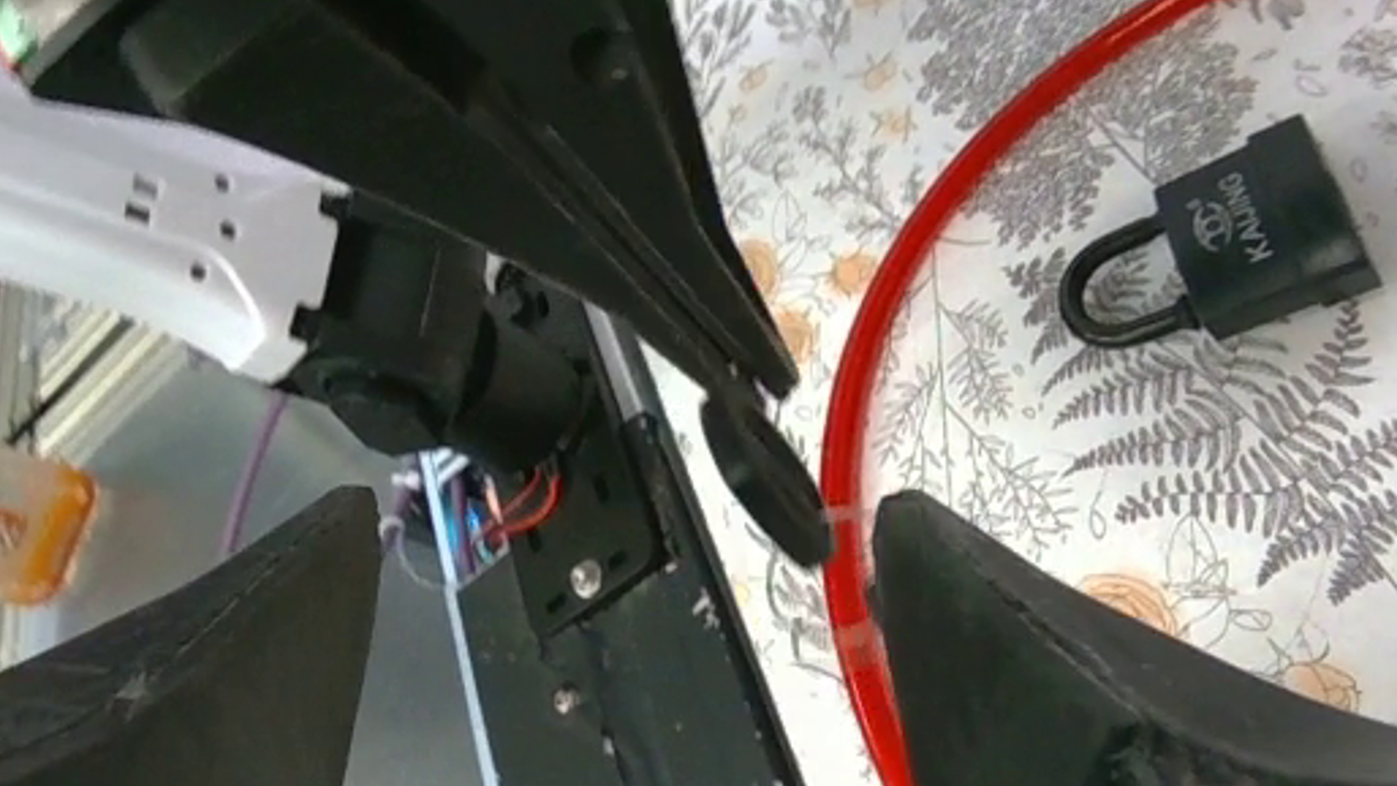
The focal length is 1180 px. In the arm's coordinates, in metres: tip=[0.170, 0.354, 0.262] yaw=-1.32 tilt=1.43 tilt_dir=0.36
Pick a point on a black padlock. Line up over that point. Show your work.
Black padlock: at (1267, 248)
Where the gripper would land: (627, 514)
Gap right in the picture ≈ 0.058 m
Gap up in the picture ≈ 0.142 m
Picture right, in the arm's axes = (cos(yaw), sin(yaw)) = (cos(-1.32), sin(-1.32)) = (0.248, -0.969)
Picture up, in the arm's axes = (-sin(yaw), cos(yaw)) = (0.969, 0.248)
Move = gap right * picture right + gap up * picture up = 0.058 * (0.248, -0.969) + 0.142 * (0.969, 0.248) = (0.152, -0.021) m
Target = tip + move = (0.170, 0.354) + (0.152, -0.021) = (0.322, 0.333) m
Length of the move = sqrt(0.152^2 + (-0.021)^2) = 0.153 m
Already lined up (within 0.02 m)? 0.153 >= 0.02, so no
